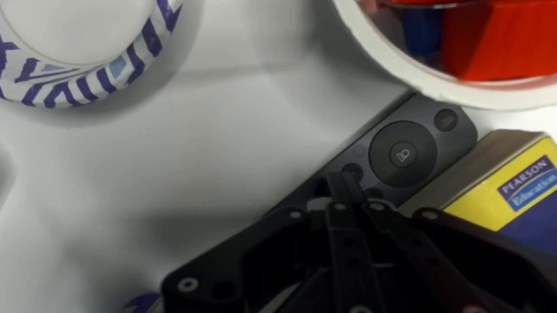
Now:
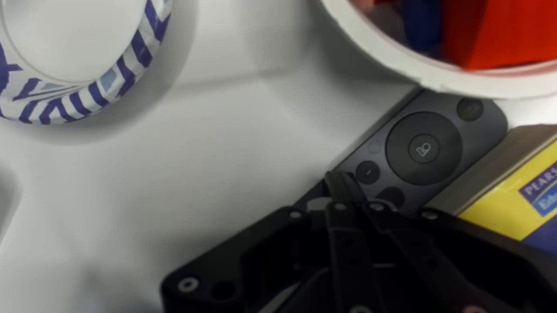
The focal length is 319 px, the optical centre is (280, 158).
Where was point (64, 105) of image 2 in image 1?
[71, 90]
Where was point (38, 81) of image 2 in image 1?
[37, 61]
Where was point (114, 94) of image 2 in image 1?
[123, 82]
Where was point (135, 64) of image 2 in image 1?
[146, 53]
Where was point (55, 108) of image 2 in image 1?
[61, 92]
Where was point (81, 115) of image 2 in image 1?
[87, 101]
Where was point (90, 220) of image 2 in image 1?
[89, 203]
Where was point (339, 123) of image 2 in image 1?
[337, 119]
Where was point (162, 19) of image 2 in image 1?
[174, 10]
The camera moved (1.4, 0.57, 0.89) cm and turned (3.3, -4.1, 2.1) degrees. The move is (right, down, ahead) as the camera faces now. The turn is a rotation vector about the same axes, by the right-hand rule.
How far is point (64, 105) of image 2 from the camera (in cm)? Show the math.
Same point in image 1: (71, 90)
Lens distortion: small
With the camera's turn undone = (71, 90) rotated by (-3.3, 4.1, -2.1) degrees = (102, 118)
Shift in x = 102 - 64 = 38 px
Pixels from centre = 102 - 280 = -178 px
Depth = (focal length * move right - pixels from centre * move ahead) / shift = (319 * 1.4 - (-178) * 0.89) / 38 = (446.6 - (-158.42)) / 38 = 605.02 / 38 = 15.9 cm
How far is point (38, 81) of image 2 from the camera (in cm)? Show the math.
Same point in image 1: (37, 61)
Lens distortion: small
With the camera's turn undone = (37, 61) rotated by (-3.3, 4.1, -2.1) degrees = (72, 93)
Shift in x = 72 - 38 = 34 px
Pixels from centre = 72 - 280 = -208 px
Depth = (focal length * move right - pixels from centre * move ahead) / shift = (319 * 1.4 - (-208) * 0.89) / 34 = (446.6 - (-185.12)) / 34 = 631.72 / 34 = 18.6 cm
